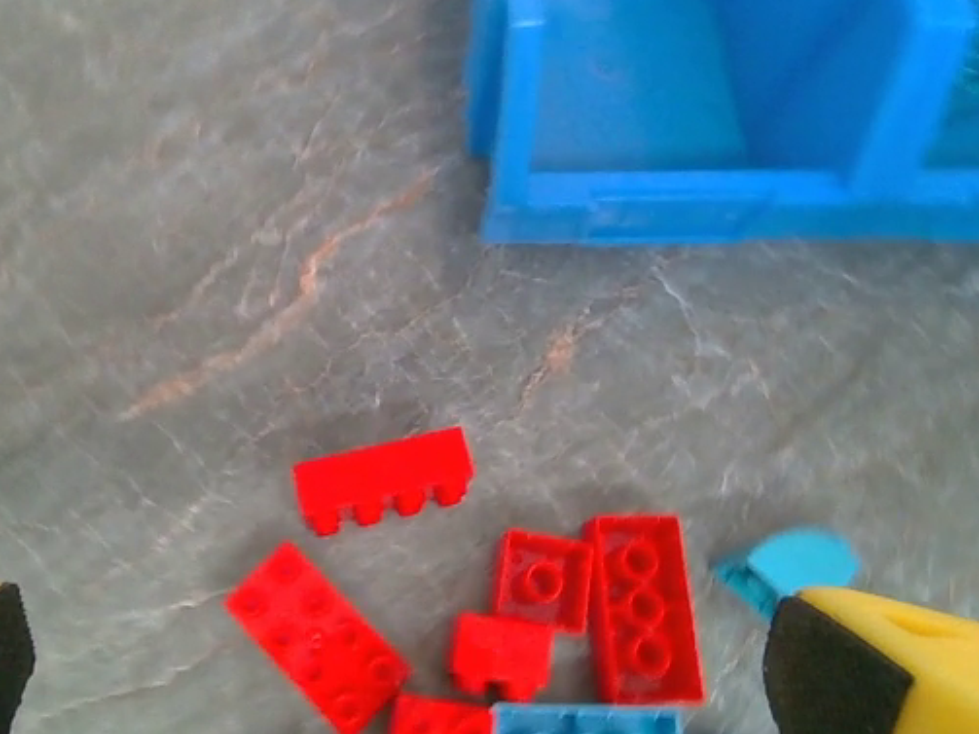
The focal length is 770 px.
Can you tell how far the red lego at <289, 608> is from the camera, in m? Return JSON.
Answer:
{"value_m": 0.266}
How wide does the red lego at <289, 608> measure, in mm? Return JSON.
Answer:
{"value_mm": 31}
